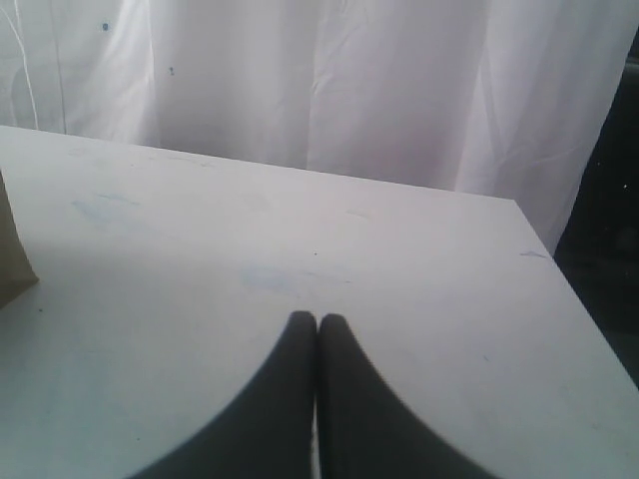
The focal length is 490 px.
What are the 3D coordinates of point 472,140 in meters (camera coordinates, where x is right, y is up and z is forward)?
(0.242, 0.124, 0.776)

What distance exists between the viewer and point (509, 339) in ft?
1.430

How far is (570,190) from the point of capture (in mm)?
800

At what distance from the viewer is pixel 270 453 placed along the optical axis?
0.207 feet

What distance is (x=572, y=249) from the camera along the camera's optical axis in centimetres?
196.3

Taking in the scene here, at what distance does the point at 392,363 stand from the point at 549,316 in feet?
0.604

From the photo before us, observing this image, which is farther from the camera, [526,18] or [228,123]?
[228,123]

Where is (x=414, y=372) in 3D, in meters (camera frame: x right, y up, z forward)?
(0.075, -0.119, 0.384)

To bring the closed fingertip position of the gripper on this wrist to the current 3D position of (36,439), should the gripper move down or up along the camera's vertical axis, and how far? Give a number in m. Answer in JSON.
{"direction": "down", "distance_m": 0.099}

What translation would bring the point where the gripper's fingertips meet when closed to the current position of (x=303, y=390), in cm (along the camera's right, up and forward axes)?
(-0.2, 0.3, -3.8)

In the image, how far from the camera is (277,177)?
696 mm

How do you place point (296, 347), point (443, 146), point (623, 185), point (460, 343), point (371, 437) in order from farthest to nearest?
point (623, 185), point (443, 146), point (460, 343), point (296, 347), point (371, 437)

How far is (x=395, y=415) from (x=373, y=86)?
71.5cm

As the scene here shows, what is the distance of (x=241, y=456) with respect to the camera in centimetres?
6.2

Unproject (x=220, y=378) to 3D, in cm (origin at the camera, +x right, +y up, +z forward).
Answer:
(-7.0, -11.5, 35.4)

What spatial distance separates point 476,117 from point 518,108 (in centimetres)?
6.0

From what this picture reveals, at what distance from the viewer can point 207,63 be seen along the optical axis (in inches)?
29.60

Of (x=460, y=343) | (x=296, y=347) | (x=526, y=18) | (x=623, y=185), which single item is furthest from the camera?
(x=623, y=185)

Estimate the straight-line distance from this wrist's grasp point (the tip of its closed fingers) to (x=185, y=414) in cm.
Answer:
24.2

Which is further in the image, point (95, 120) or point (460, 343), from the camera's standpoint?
point (95, 120)

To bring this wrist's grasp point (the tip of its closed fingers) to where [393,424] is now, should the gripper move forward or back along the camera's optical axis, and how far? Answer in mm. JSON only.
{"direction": "back", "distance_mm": 48}

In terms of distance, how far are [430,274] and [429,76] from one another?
0.355 metres

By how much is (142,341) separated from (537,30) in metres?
0.636

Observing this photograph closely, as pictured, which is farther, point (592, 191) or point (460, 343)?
point (592, 191)

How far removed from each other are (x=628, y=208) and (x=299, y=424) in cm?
213.7

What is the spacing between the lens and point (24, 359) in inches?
13.70

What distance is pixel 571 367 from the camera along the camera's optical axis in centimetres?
41.2
